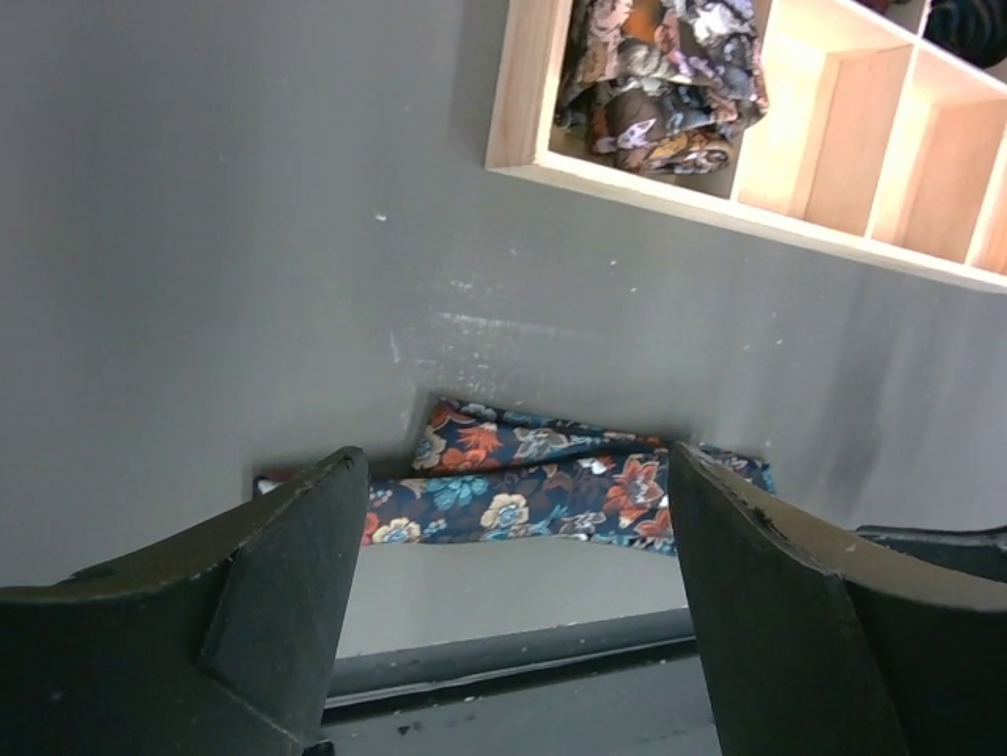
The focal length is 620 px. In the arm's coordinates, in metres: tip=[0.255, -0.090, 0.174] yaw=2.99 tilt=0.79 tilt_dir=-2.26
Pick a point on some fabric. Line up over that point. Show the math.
Fabric: at (689, 79)
Where the gripper would land: (362, 357)
Error right in the picture ≈ 0.113 m
Error up in the picture ≈ 0.113 m
Picture right, in the arm's axes = (cos(yaw), sin(yaw)) = (cos(2.99), sin(2.99)) = (-0.989, 0.151)
Picture up, in the arm's axes = (-sin(yaw), cos(yaw)) = (-0.151, -0.989)
Move = error right × picture right + error up × picture up = 0.113 × (-0.989, 0.151) + 0.113 × (-0.151, -0.989) = (-0.129, -0.095) m
New position = tip + move = (0.255, -0.090) + (-0.129, -0.095) = (0.126, -0.185) m
Distance to move = √((-0.129)² + (-0.095)²) = 0.160 m
Lined up already (within 0.02 m)? 0.160 ≥ 0.02, so no
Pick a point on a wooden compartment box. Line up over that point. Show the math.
Wooden compartment box: at (872, 164)
Where the gripper would land: (362, 357)
Error right in the picture ≈ 0.288 m
Error up in the picture ≈ 0.095 m
Picture right, in the arm's axes = (cos(yaw), sin(yaw)) = (cos(2.99), sin(2.99)) = (-0.989, 0.151)
Picture up, in the arm's axes = (-sin(yaw), cos(yaw)) = (-0.151, -0.989)
Move = error right × picture right + error up × picture up = 0.288 × (-0.989, 0.151) + 0.095 × (-0.151, -0.989) = (-0.299, -0.050) m
New position = tip + move = (0.255, -0.090) + (-0.299, -0.050) = (-0.044, -0.140) m
Distance to move = √((-0.299)² + (-0.050)²) = 0.303 m
Lined up already (within 0.02 m)? 0.303 ≥ 0.02, so no
